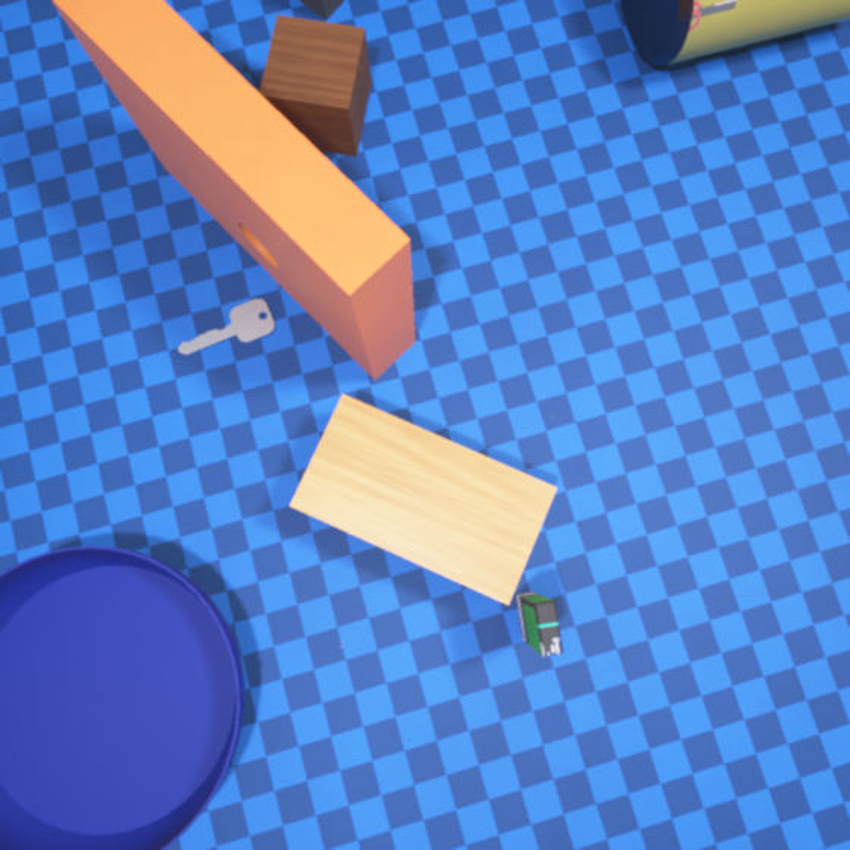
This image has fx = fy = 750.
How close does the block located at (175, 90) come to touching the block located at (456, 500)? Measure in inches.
0.7
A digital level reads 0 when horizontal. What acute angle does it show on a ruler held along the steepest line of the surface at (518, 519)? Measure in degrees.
0
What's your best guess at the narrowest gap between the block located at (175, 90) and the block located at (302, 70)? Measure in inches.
0.8
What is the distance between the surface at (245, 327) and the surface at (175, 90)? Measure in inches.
4.8
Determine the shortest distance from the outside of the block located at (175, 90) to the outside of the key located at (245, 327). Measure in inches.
0.4
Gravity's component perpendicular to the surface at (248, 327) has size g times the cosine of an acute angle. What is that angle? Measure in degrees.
0
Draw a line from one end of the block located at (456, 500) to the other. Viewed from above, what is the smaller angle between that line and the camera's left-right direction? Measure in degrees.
24
